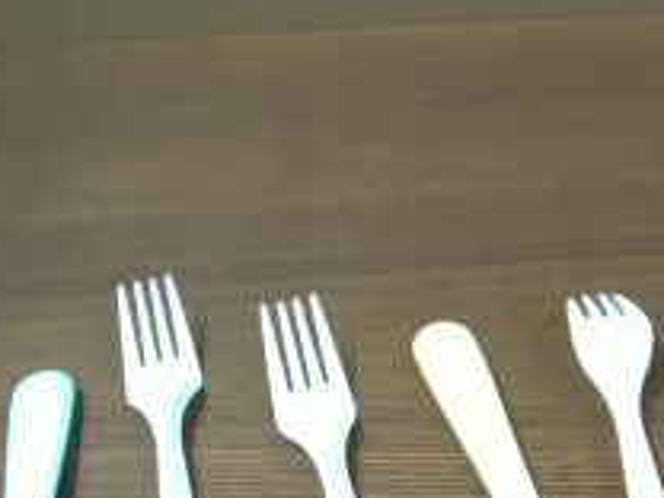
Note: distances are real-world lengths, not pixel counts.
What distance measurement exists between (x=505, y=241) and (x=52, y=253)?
0.194 metres

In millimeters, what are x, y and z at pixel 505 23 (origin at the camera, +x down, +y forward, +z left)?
(-129, 599, -102)

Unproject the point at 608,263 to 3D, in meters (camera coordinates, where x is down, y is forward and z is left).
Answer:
(0.006, 0.400, -0.109)

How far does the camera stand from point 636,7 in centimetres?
59.1

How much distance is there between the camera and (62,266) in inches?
17.63

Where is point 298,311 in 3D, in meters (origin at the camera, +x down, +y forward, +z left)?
(0.024, 0.400, 0.012)

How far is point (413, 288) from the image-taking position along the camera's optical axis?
40.3 cm

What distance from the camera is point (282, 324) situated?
396 millimetres

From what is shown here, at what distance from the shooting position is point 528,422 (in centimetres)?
33.5

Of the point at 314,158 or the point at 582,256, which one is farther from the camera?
the point at 314,158

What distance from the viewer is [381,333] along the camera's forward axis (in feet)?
1.257

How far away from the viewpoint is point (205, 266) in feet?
1.424

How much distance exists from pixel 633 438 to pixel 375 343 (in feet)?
0.335

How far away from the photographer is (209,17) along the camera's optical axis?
0.631m

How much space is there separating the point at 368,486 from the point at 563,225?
158mm

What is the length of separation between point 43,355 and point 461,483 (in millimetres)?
172

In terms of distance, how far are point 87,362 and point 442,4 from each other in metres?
0.322

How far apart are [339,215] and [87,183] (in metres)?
0.131

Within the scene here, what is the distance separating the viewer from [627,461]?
0.313m
